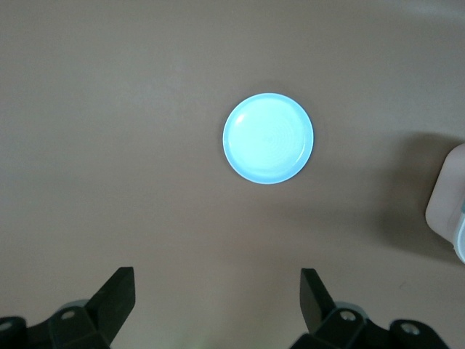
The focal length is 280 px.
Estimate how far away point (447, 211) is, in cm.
51.4
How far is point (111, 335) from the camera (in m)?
0.124
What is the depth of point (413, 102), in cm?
56.3
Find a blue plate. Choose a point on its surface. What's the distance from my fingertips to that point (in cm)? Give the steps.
Where the fingertips would meet: pixel (217, 284), depth ~ 16.4 cm
Blue plate: pixel (268, 138), depth ~ 59.2 cm
Ahead = object depth - fingertip depth = 59.2 - 16.4 = 42.8 cm
Right of the fingertips ~ 8.1 cm
Down from the fingertips ~ -14.4 cm
Distance = sqrt(ahead**2 + right**2 + down**2) = sqrt(42.8**2 + 8.1**2 + (-14.4)**2) = 45.9 cm
